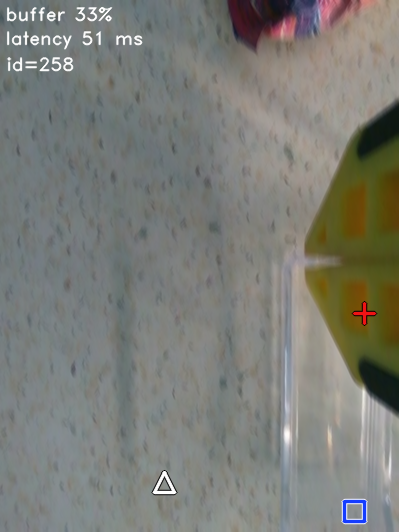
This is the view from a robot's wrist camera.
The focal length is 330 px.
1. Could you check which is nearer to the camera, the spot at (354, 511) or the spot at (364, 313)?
The spot at (364, 313)
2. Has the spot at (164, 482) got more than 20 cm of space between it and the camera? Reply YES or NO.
NO
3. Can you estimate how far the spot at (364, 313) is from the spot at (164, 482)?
13.6 cm
